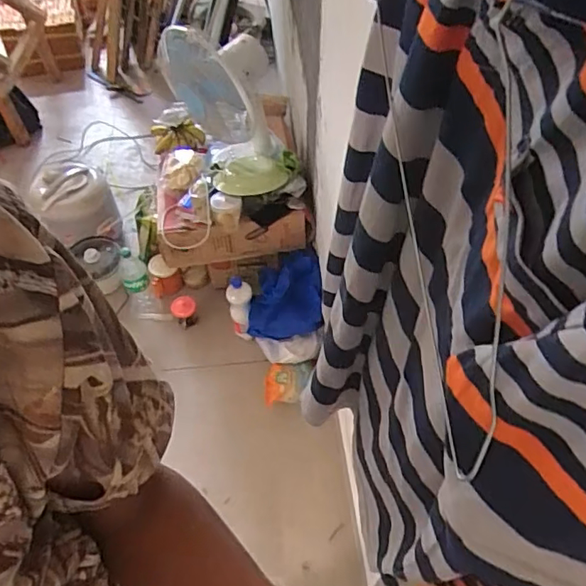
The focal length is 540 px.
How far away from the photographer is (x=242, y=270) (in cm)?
172.1

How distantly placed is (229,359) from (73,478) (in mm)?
1406

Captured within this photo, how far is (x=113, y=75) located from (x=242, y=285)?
1.425m

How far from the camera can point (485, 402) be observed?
0.231 metres

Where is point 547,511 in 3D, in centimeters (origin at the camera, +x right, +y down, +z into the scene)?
(10.7, 9.2, 22.9)

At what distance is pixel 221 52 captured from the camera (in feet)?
4.066

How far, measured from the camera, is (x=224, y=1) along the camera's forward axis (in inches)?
95.43

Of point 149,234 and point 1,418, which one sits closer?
point 1,418

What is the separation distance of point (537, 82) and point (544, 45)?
0.017 metres

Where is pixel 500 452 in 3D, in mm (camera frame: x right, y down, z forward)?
(89, 69, 234)

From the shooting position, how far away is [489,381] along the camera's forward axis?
8.95 inches

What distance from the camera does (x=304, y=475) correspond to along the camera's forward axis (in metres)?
1.495

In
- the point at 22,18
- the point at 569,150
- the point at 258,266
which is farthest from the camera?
the point at 22,18

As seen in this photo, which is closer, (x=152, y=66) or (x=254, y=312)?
(x=254, y=312)

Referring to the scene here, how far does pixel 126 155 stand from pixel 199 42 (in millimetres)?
1145

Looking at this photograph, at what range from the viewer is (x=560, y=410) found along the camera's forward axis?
196mm

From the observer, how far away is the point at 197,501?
1.372 feet

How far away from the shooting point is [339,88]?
3.871 feet

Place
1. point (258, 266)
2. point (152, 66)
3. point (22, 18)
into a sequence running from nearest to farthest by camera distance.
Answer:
1. point (258, 266)
2. point (22, 18)
3. point (152, 66)

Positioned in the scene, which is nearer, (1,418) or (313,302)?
(1,418)

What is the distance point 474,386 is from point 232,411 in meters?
1.425

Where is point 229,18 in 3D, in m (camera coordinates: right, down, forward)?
(-0.309, -1.337, 2.559)

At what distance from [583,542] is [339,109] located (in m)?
1.151
